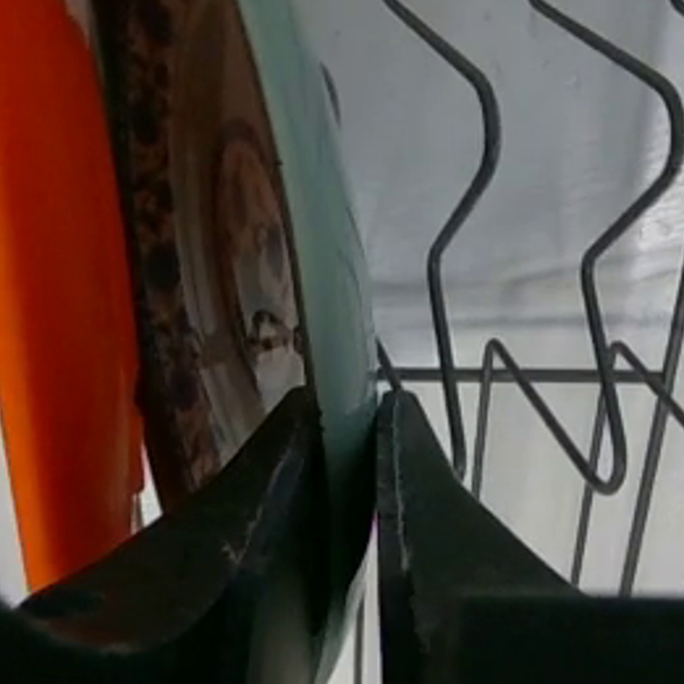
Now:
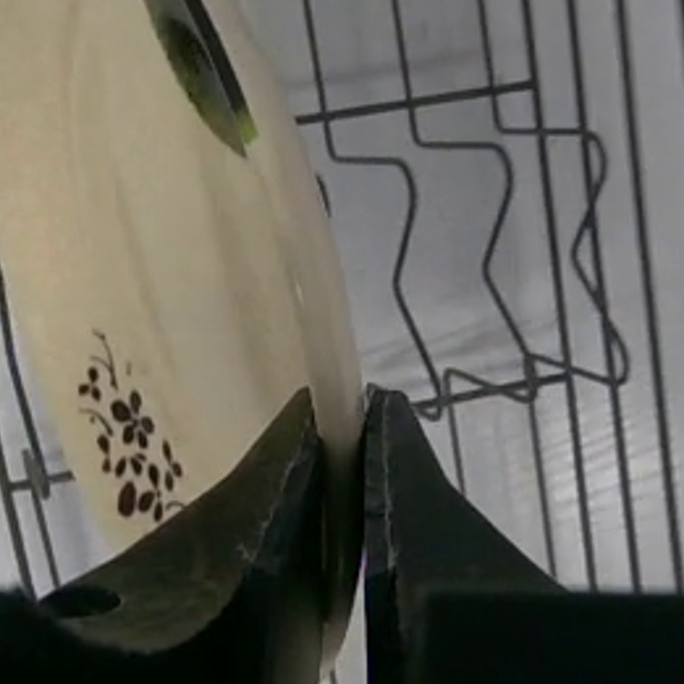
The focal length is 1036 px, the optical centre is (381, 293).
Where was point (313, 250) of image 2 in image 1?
moved
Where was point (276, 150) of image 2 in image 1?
moved
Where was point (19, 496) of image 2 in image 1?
out of view
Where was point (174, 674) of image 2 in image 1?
on the gripper
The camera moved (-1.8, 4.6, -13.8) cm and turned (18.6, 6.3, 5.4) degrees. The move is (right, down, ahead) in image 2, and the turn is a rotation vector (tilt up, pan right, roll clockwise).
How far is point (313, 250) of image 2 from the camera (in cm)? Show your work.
Match in image 1: it moved, so can't triangulate
Depth ≈ 14.3 cm
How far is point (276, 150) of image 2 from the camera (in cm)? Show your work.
Match in image 1: it moved, so can't triangulate
Depth ≈ 14.3 cm
